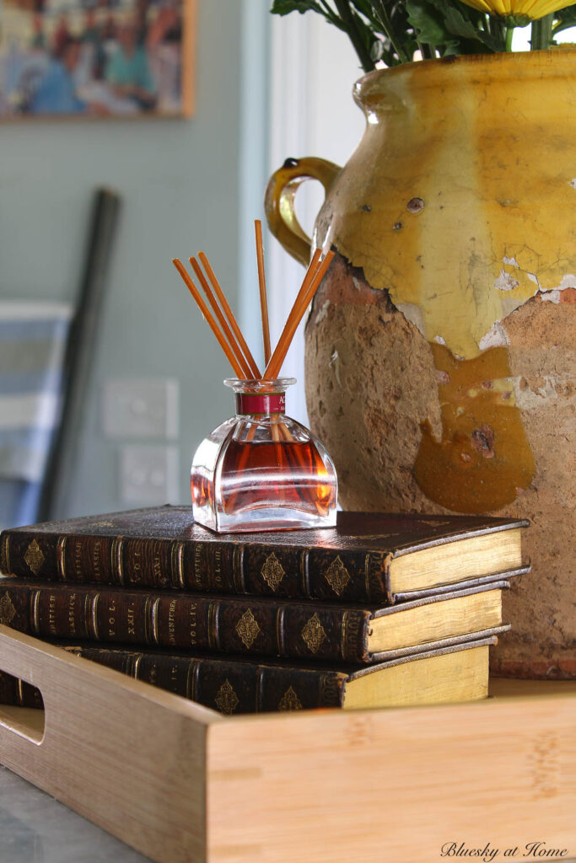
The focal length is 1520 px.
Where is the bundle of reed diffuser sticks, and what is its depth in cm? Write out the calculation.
Position in the image: (230, 323)
Endpoints: (200, 308), (303, 314)
Size in pixels = √((303 - 200)² + (314 - 308)²) = 103 px
True size ≈ 6.2 cm
Depth = focal length · true size / size in pixels = 1520 · 6.2 / 103 = 91.5 cm
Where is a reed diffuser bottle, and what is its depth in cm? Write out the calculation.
Position in the image: (259, 431)
Endpoints: (256, 221), (266, 529)
Size in pixels = √((266 - 256)² + (529 - 221)²) = 308 px
True size ≈ 17.9 cm
Depth = focal length · true size / size in pixels = 1520 · 17.9 / 308 = 88.3 cm
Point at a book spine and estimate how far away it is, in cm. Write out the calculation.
Position in the image: (227, 681)
Endpoints: (72, 650), (341, 696)
Size in pixels = √((341 - 72)² + (696 - 650)²) = 273 px
True size ≈ 14.3 cm
Depth = focal length · true size / size in pixels = 1520 · 14.3 / 273 = 79.6 cm
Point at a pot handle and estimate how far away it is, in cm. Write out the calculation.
Position in the image: (286, 202)
Endpoints: (284, 248), (308, 156)
Size in pixels = √((308 - 284)² + (248 - 156)²) = 95 px
True size ≈ 6.6 cm
Depth = focal length · true size / size in pixels = 1520 · 6.6 / 95 = 105.6 cm
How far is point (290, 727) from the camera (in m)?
0.688
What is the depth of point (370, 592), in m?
0.783
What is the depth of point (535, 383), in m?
0.882
